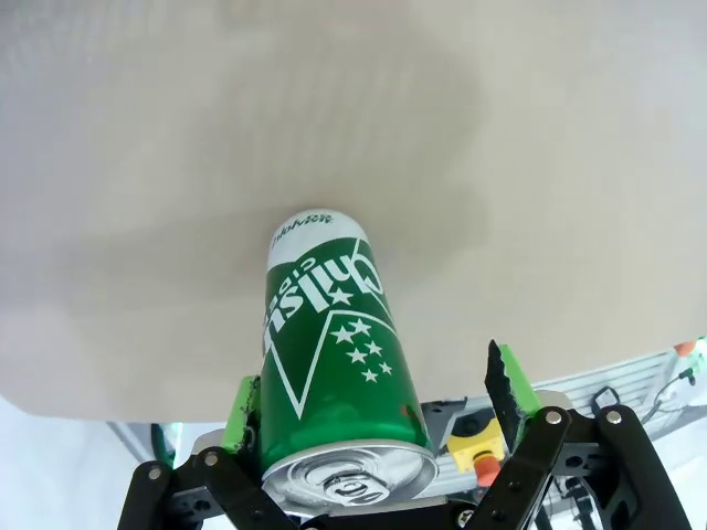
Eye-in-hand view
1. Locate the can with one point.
(333, 366)
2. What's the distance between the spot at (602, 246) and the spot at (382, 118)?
~17.2 cm
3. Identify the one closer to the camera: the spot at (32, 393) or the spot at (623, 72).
The spot at (623, 72)
